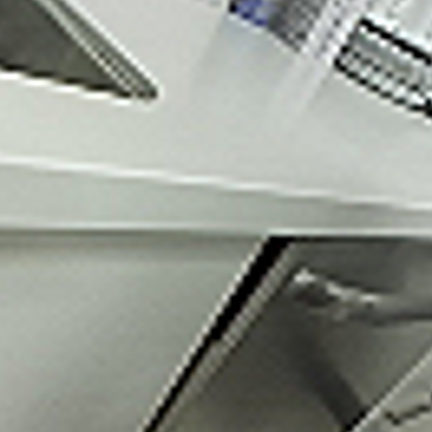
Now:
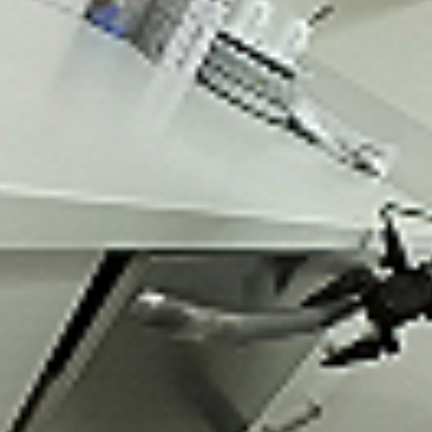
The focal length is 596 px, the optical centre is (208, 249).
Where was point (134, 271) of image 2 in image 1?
[290, 254]
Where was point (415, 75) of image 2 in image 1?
out of view
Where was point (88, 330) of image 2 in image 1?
[245, 305]
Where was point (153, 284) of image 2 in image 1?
[308, 266]
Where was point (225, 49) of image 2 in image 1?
[368, 36]
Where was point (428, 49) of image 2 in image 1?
out of view
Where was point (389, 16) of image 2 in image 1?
out of view
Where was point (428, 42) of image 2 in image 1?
out of view
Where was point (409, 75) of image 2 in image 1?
out of view
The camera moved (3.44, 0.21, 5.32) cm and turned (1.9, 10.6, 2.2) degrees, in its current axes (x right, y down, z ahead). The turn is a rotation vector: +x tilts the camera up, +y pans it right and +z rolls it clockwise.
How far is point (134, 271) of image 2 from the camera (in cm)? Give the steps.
In image 1: (290, 254)
Lens distortion: small
Without the rotation = (290, 254) rotated by (-1.9, -10.6, -2.2) degrees = (180, 273)
Shift in x = 180 − 134 = 46 px
Pixels from centre = 180 − 208 = -28 px
Depth = (focal length × move right − pixels from centre × move ahead) ÷ shift = (596 × 3.44 − (-28) × 5.32) ÷ 46 = (2050.24 − (-148.96)) ÷ 46 = 2199.2 ÷ 46 = 47.8 cm
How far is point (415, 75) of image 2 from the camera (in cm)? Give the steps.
In image 1: out of view, so can't triangulate
Depth by eye ≈ 147.7 cm
